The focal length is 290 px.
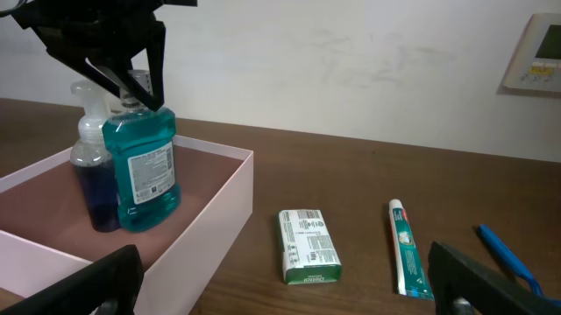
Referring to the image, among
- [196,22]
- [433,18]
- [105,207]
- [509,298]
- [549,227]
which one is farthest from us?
[196,22]

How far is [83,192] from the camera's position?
306 millimetres

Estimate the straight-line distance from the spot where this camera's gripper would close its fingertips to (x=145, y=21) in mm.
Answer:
222

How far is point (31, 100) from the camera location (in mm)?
702

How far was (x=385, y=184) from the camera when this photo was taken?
464 mm

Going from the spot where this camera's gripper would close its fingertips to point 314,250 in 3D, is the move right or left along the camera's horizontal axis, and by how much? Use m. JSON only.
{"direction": "right", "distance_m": 0.037}

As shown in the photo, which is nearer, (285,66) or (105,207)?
(105,207)

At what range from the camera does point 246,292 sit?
0.904ft

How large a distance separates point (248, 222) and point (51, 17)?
275 mm

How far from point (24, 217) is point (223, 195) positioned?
20.6 centimetres

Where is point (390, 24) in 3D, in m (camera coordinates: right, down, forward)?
(0.204, -0.239, 0.513)

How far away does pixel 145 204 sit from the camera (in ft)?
1.003

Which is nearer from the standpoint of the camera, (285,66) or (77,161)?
(77,161)

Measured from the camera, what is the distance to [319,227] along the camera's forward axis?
0.322 metres

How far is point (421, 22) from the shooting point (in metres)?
0.504

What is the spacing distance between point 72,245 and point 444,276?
1.195 feet

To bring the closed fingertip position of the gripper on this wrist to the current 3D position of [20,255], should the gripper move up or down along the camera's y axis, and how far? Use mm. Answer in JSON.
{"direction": "down", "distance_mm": 40}

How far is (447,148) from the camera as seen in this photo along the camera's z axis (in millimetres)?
605

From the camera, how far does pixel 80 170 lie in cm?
29.0

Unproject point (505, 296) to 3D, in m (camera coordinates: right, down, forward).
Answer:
(0.051, 0.031, 0.063)

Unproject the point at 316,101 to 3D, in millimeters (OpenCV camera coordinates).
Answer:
(80, -117, 599)

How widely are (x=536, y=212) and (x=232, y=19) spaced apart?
60.2 cm

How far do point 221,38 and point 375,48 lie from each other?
0.301m

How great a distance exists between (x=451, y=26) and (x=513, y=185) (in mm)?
299

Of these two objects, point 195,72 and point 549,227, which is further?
point 195,72

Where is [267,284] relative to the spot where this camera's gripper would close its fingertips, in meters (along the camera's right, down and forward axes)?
(-0.010, 0.094, 0.190)

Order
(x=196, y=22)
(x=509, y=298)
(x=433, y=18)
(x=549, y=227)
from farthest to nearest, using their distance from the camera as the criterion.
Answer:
(x=196, y=22), (x=433, y=18), (x=549, y=227), (x=509, y=298)
